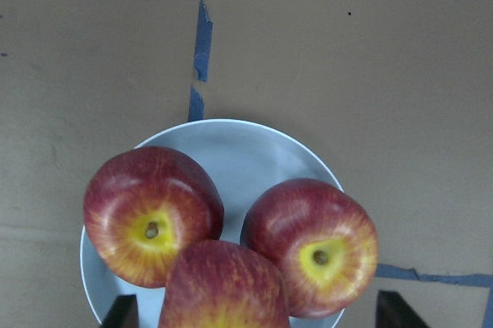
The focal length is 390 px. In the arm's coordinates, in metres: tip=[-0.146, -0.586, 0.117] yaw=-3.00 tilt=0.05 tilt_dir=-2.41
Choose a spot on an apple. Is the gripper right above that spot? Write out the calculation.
Apple: at (152, 202)
Spot straight below the gripper: (255, 304)
Error right in the picture ≈ -0.046 m
Error up in the picture ≈ 0.037 m
Picture right, in the arm's axes = (cos(yaw), sin(yaw)) = (cos(-3.00), sin(-3.00)) = (-0.990, -0.141)
Picture up, in the arm's axes = (-sin(yaw), cos(yaw)) = (0.141, -0.990)
Move = error right × picture right + error up × picture up = -0.046 × (-0.990, -0.141) + 0.037 × (0.141, -0.990) = (0.051, -0.030) m
Target = tip + move = (-0.146, -0.586) + (0.051, -0.030) = (-0.095, -0.616) m
Length of the move = √(0.051² + (-0.030)²) = 0.059 m
Lined up (within 0.02 m)? 0.059 ≥ 0.02, so no
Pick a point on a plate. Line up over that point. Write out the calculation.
Plate: at (245, 156)
Spot straight below the gripper: (255, 304)
Error right in the picture ≈ 0.006 m, ignoring height (the point only appears left of the landing spot because of the viewpoint)
Error up in the picture ≈ 0.055 m
Picture right, in the arm's axes = (cos(yaw), sin(yaw)) = (cos(-3.00), sin(-3.00)) = (-0.990, -0.141)
Picture up, in the arm's axes = (-sin(yaw), cos(yaw)) = (0.141, -0.990)
Move = error right × picture right + error up × picture up = 0.006 × (-0.990, -0.141) + 0.055 × (0.141, -0.990) = (0.002, -0.055) m
Target = tip + move = (-0.146, -0.586) + (0.002, -0.055) = (-0.144, -0.641) m
Length of the move = √(0.002² + (-0.055)²) = 0.055 m
Already lined up (within 0.02 m)? 0.055 ≥ 0.02, so no
